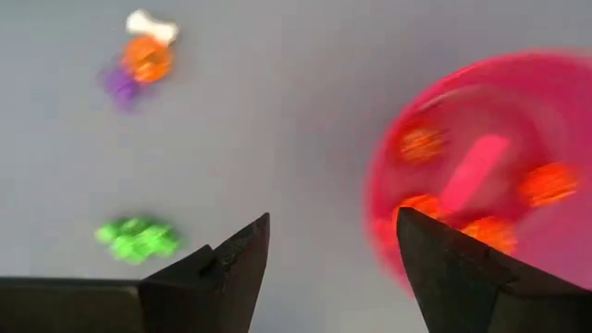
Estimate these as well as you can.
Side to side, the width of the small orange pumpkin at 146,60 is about 1.0 inches.
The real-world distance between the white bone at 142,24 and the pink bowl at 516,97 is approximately 8.0 inches.
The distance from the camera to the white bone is 6.5 inches.
